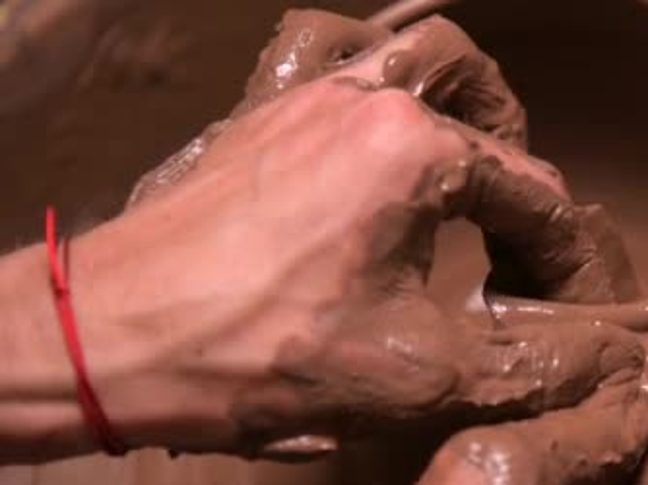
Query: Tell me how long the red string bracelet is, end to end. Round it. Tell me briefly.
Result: Maybe 6 cm.
